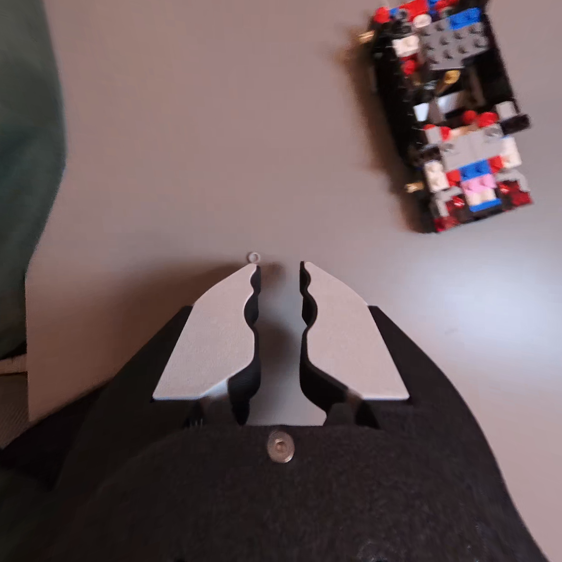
Under 7 cm from the camera, the grey table near 182,152?
A: Yes
B: No
B
26 cm: is the spot at 469,306 farther than that from the camera?
A: Yes
B: No
B
For the spot at 355,335 and the spot at 148,116, whose distance to the camera is larger?
A: the spot at 148,116
B: the spot at 355,335
A
Please report the distance between the lens and the partly built lego car near 450,115.
A: 30.2 cm
B: 15.3 cm
B
